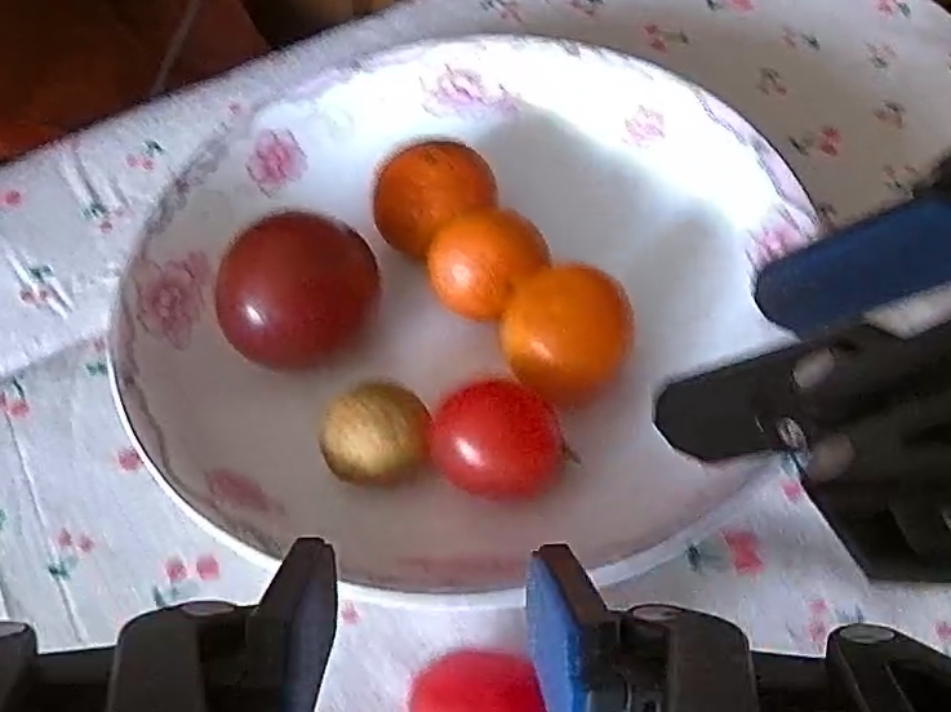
[request] Jaw opening for the dark red tomato, in cm?
[reply] 4.2
[request] what depth is the small tan fruit at
Answer in cm.
[reply] 21.6
[request] Along the viewing direction, how far away is the white floral plate, in cm?
[reply] 27.2
[request] Can I get the width of the small tan fruit, in cm?
[reply] 2.5
[request] Could you estimate how far the dark red tomato is from the camera, in cm?
[reply] 23.1
